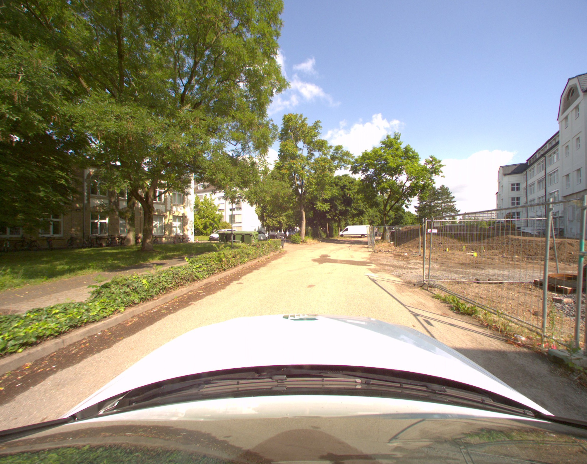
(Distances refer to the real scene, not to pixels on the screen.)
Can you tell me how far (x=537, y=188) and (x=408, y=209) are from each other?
48.2 m

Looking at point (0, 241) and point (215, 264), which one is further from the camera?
point (0, 241)

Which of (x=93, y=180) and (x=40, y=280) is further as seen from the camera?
(x=93, y=180)

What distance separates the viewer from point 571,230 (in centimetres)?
2845

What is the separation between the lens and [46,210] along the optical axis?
32.3ft

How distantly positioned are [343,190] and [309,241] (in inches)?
505

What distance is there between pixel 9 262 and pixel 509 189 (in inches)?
3539

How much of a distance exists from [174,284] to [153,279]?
0.46 metres

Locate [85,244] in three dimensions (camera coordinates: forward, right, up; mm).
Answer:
(19562, -18918, -1237)

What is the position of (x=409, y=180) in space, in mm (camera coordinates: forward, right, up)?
(20508, 10433, 4608)

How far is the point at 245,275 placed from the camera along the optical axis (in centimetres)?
784

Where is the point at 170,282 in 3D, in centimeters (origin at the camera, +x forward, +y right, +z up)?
(510, -296, -119)

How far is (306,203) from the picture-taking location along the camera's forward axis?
28112 mm

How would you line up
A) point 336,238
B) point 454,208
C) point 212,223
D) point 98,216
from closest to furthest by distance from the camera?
point 98,216
point 336,238
point 212,223
point 454,208

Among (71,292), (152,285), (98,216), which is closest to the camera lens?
(152,285)

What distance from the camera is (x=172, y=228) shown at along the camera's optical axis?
84.6ft

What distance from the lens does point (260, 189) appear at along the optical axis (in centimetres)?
1069

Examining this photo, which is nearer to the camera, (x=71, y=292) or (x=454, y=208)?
(x=71, y=292)

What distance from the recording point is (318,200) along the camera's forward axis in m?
24.8

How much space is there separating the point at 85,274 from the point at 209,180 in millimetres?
5016

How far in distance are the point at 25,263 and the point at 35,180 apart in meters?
3.55

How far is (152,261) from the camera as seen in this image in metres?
10.1

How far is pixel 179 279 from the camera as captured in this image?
17.7 ft
